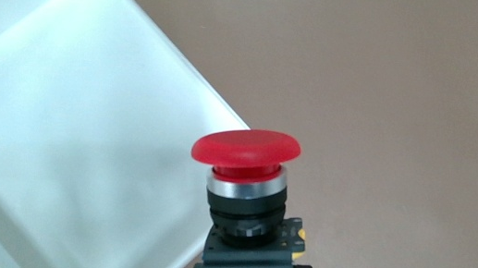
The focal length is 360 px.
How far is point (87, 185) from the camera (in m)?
0.318
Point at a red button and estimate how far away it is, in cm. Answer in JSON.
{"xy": [251, 155], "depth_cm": 11.7}
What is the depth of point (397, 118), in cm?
47.7
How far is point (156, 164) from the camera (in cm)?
32.2
